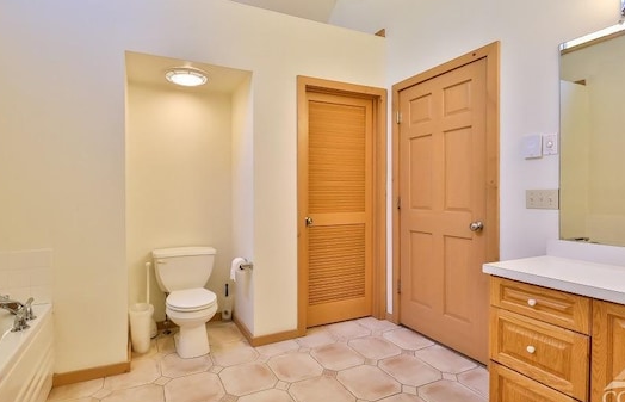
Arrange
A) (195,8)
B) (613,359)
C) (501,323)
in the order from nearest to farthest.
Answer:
(613,359), (501,323), (195,8)

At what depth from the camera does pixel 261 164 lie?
2491mm

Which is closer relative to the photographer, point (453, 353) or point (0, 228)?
point (0, 228)

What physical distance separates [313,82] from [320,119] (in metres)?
0.31

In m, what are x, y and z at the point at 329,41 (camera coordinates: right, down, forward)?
(0.13, -1.30, 2.72)

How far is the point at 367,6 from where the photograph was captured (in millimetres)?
3229

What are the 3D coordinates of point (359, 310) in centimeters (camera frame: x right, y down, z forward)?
(40, 96, 307)

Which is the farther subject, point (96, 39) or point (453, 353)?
point (453, 353)

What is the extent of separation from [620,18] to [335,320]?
2.60 meters

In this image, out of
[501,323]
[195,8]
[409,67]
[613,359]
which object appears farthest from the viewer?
[409,67]

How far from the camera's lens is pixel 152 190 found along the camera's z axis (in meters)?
2.67

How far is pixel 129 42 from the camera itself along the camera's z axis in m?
2.02

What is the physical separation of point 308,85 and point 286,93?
0.20m

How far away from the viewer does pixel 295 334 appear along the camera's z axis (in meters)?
2.66

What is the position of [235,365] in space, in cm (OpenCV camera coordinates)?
(-51, 107, 223)

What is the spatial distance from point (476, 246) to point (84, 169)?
253 cm

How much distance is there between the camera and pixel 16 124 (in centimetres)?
178

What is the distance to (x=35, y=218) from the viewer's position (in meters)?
1.84

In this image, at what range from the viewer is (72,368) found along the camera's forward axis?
1959 mm

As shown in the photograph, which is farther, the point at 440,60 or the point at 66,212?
the point at 440,60

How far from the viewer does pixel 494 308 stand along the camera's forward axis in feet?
5.59

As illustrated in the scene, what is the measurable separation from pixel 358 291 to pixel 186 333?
147 centimetres

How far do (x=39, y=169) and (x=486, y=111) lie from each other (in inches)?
108
